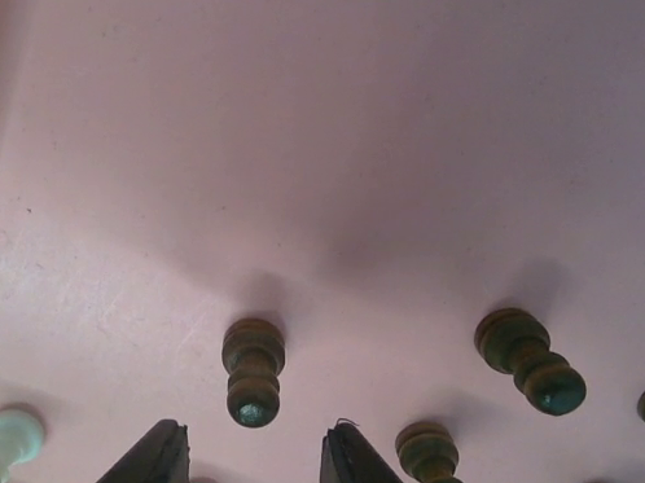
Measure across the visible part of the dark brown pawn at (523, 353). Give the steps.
Real size ~ 2.8 cm
Opposite edges: (487, 317), (577, 406)
Apparent size = sqrt((577 - 487)**2 + (406 - 317)**2) = 127 px
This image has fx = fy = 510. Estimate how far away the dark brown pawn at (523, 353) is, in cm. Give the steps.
Depth = focal length * real size / apparent size = 510 * 2.8 / 127 = 11.2 cm
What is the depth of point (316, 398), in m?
0.14
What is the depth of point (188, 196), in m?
0.12
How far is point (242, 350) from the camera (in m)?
0.12
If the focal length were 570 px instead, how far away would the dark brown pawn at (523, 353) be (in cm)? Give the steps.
Depth = focal length * real size / apparent size = 570 * 2.8 / 127 = 12.6 cm
